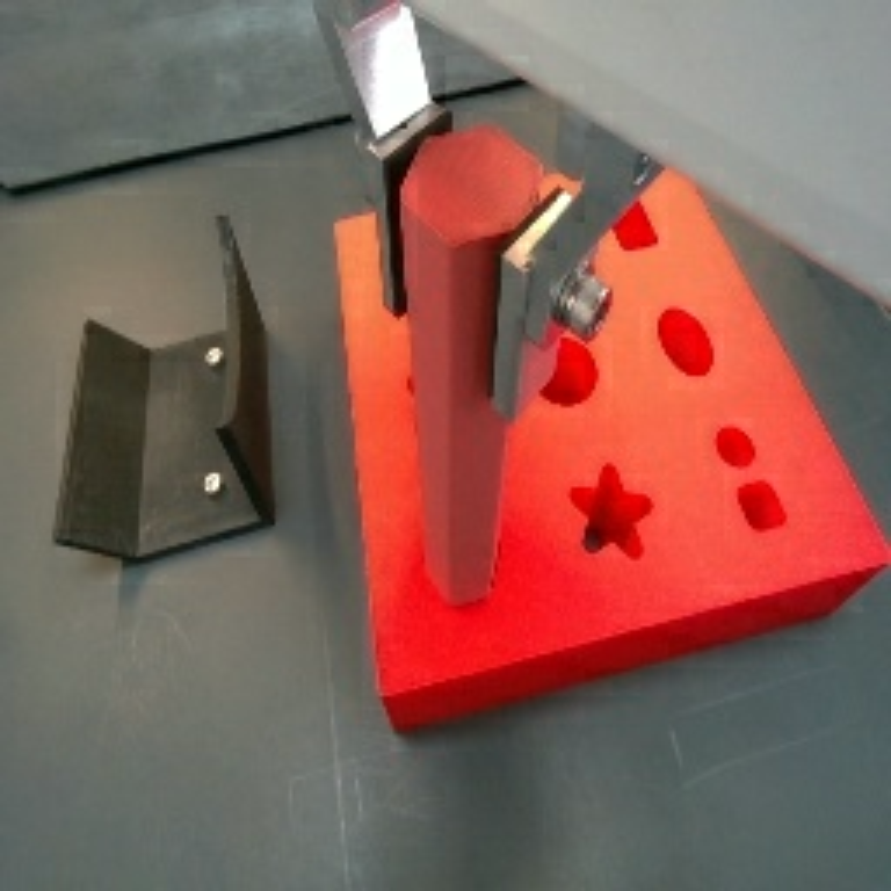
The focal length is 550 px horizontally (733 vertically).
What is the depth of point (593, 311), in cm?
10.9
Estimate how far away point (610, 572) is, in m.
0.237
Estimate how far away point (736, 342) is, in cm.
28.8
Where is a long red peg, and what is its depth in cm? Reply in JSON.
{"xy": [464, 193], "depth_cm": 11.9}
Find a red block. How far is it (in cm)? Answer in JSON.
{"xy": [729, 509], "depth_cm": 24.7}
